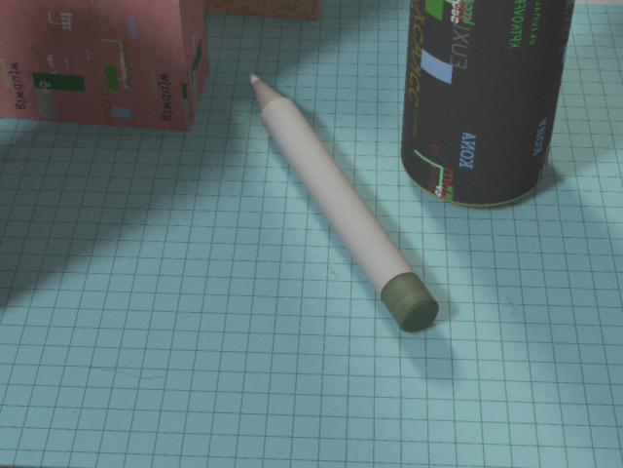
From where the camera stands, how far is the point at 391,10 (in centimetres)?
52.9

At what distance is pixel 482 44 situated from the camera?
38.8cm

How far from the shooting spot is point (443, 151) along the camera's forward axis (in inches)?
16.65

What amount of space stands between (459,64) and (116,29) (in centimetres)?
12.6

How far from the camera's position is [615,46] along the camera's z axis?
1.673 feet

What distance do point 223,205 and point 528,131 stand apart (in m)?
0.109

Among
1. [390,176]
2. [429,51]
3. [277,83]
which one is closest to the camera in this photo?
[429,51]

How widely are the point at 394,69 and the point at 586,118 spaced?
0.078 metres

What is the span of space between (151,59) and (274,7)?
89mm

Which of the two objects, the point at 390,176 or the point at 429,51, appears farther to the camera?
the point at 390,176

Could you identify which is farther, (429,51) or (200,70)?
(200,70)

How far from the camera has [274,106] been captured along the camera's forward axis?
46.0cm

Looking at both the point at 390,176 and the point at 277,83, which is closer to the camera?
the point at 390,176

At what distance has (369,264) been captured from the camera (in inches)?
15.94

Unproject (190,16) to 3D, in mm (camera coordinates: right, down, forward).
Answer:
(-44, -79, 451)

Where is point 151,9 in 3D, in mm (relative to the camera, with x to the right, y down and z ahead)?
(-56, -78, 433)

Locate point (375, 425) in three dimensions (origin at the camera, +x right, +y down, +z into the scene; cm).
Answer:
(1.9, 5.7, 37.2)

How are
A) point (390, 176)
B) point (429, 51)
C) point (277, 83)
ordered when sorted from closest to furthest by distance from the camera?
1. point (429, 51)
2. point (390, 176)
3. point (277, 83)

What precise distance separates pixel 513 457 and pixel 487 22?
0.431 feet

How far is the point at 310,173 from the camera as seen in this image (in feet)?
1.430

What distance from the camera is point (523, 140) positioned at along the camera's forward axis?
1.372ft

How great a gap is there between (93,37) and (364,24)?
12.7cm

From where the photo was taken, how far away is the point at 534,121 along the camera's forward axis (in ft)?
1.362
